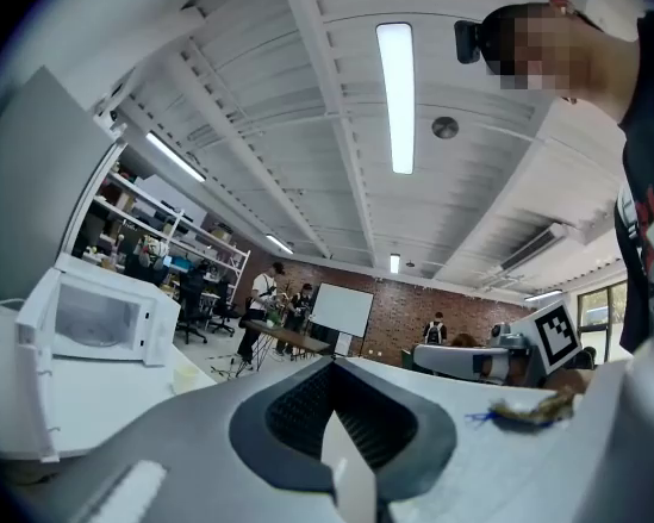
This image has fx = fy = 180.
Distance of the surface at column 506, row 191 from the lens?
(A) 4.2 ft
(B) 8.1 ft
A
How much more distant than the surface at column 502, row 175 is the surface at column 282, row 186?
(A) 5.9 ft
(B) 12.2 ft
A
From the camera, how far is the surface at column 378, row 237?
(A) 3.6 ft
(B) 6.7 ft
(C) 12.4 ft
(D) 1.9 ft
C
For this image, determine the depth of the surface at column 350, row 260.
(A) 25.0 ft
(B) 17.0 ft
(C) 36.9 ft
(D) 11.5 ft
B
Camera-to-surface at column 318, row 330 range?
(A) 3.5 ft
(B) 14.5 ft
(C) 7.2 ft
B
